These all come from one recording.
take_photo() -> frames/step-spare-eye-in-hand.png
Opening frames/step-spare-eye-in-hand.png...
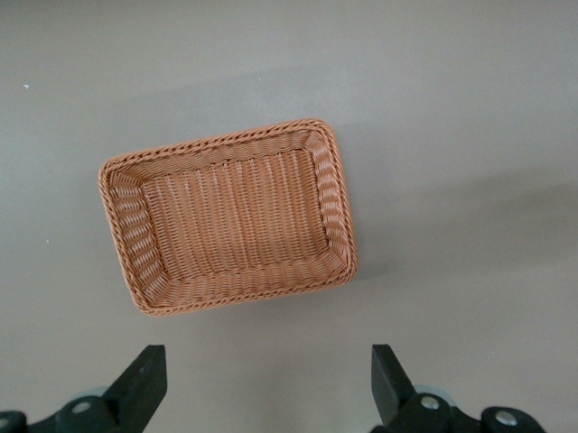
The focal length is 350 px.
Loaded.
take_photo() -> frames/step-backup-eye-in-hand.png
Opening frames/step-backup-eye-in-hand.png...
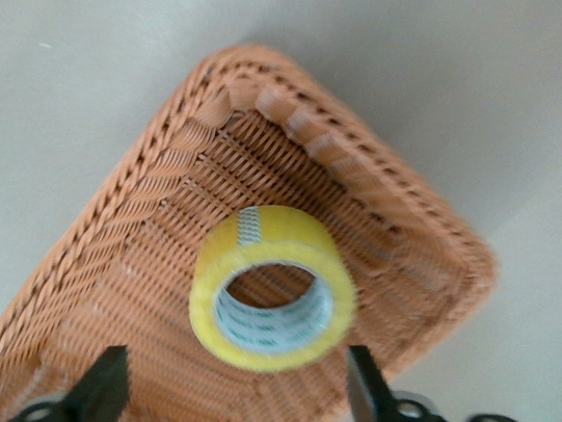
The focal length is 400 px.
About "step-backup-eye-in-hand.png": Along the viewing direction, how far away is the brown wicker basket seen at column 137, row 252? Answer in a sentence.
The camera sees the brown wicker basket seen at column 137, row 252 at a depth of 296 millimeters.
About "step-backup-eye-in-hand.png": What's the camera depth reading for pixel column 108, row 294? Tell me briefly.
The depth of pixel column 108, row 294 is 308 millimeters.
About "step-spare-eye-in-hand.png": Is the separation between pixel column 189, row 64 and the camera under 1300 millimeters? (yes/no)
yes
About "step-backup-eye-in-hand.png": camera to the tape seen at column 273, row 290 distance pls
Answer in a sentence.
Measured from the camera, the tape seen at column 273, row 290 is 329 millimeters away.
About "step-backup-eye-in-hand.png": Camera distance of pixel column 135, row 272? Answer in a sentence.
Pixel column 135, row 272 has a depth from the camera of 304 millimeters.
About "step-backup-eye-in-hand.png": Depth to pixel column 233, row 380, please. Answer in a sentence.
The distance between the lens and pixel column 233, row 380 is 363 millimeters.
